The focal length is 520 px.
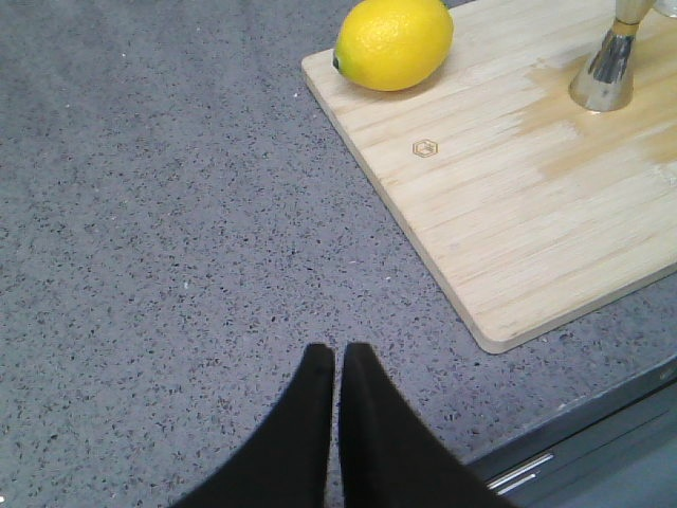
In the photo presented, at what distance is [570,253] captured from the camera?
288 mm

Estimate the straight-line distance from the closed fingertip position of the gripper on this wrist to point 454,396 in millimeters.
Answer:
161

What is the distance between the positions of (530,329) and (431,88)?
192 millimetres

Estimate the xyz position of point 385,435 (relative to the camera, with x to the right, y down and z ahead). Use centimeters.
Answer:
(0.7, 3.0, 7.8)

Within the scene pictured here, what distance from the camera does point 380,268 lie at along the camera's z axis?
1.006 ft

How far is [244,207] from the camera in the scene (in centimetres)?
34.4

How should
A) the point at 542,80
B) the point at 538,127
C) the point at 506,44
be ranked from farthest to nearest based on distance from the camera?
the point at 506,44 → the point at 542,80 → the point at 538,127

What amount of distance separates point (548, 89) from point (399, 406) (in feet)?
1.136

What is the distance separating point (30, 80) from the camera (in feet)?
1.496

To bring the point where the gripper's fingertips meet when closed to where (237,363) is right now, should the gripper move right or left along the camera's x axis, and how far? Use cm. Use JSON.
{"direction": "left", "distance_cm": 5.4}

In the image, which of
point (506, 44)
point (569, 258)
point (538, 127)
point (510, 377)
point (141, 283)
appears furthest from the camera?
point (506, 44)

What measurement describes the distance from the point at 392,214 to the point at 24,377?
0.737 feet

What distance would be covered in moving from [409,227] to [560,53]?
211mm

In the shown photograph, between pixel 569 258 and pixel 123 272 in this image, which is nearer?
pixel 569 258

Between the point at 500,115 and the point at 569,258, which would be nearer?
the point at 569,258

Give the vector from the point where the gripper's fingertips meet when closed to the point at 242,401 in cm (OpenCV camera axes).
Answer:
(-4.8, 5.3, 14.9)

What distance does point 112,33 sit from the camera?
1.616 ft

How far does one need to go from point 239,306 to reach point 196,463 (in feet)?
0.276

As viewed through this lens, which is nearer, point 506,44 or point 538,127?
point 538,127

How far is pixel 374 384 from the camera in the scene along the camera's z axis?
0.307 feet

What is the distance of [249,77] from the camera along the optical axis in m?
0.432

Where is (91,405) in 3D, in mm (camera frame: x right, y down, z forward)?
(-127, 89, 270)

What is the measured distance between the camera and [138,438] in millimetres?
259

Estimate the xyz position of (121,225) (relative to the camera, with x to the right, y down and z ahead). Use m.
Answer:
(-0.143, -0.004, 0.344)

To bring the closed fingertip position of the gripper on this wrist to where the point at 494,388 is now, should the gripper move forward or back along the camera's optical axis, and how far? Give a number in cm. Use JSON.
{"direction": "forward", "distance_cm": 14.4}

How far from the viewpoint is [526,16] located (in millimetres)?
437

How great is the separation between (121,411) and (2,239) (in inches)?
6.28
